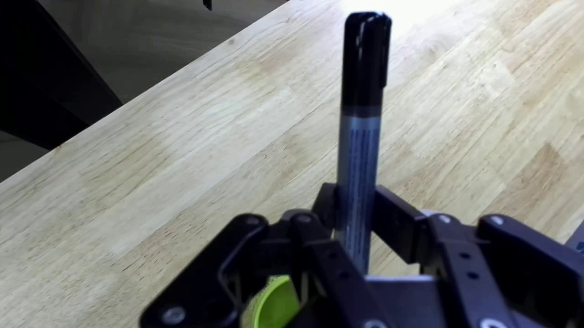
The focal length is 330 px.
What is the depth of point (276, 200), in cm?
40.5
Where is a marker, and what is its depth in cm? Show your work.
Pixel: (362, 137)
Edges: (339, 140), (379, 144)
Span in the image = sqrt((379 - 339)**2 + (144 - 140)**2) = 40 px
Physical span ~ 1.8 cm
Depth = focal length * physical span / span in the image = 330 * 1.8 / 40 = 14.8 cm
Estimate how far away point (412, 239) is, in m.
0.105
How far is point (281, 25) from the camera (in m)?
0.445
